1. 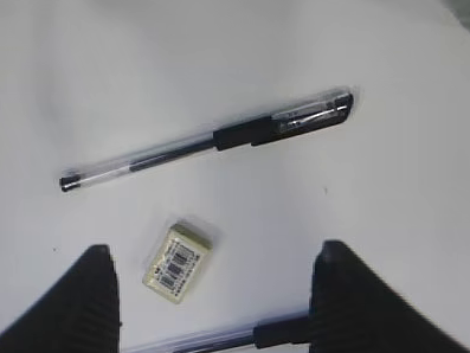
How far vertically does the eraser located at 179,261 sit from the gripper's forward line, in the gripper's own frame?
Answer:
Down 0.099 m
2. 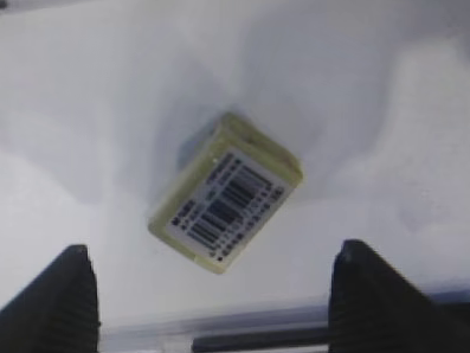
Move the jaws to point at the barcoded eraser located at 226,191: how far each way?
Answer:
Right 0.004 m and up 0.009 m
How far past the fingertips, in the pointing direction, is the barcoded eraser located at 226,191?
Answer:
0.013 m
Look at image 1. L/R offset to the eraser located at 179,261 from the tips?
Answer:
Left 0.013 m
